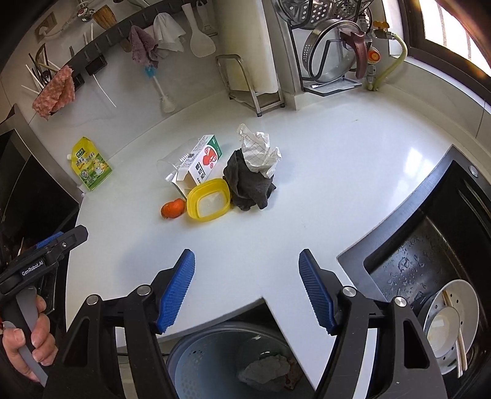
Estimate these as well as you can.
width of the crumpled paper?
53 mm
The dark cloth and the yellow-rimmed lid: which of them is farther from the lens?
The yellow-rimmed lid
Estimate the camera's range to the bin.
325 mm
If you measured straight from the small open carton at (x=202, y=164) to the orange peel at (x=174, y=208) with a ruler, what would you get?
93 mm
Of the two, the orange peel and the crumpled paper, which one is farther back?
The orange peel
